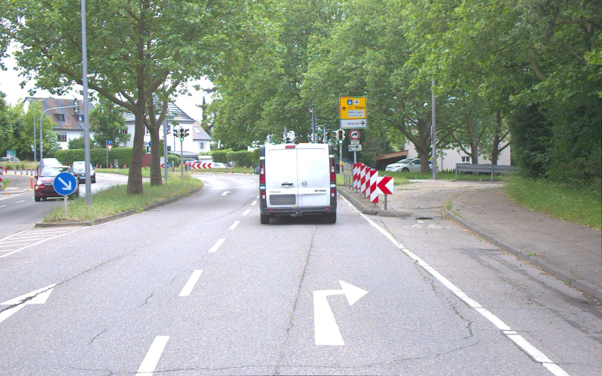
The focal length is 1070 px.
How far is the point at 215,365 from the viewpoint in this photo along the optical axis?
8185mm

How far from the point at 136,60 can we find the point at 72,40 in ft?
17.4

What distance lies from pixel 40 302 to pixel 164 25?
3006cm

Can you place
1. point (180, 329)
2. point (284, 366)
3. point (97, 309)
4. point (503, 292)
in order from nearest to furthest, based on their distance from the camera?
1. point (284, 366)
2. point (180, 329)
3. point (97, 309)
4. point (503, 292)

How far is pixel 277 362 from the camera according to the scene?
838 cm

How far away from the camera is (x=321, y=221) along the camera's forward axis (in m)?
26.1

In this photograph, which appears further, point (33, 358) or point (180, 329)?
point (180, 329)

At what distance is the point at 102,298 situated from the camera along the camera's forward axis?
485 inches

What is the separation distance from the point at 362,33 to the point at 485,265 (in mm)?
64106

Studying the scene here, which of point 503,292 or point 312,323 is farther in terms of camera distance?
point 503,292

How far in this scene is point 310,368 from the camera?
8.07 meters

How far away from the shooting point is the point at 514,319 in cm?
1068

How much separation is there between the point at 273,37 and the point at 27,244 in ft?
62.4

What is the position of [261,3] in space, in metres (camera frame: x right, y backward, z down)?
(-1.41, -41.04, -6.84)

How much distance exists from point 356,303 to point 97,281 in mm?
3987

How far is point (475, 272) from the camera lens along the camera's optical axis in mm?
15064

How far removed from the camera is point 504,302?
39.3 feet

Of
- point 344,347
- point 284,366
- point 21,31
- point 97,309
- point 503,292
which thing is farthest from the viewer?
point 21,31

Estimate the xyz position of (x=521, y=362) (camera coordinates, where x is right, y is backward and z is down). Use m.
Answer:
(1.76, -8.48, 1.40)

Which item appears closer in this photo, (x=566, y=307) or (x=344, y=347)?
(x=344, y=347)

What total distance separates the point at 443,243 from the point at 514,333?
10.3 meters

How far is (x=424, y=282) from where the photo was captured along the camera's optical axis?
44.9 feet

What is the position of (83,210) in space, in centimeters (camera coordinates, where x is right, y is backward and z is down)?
(-576, -2869, 69)
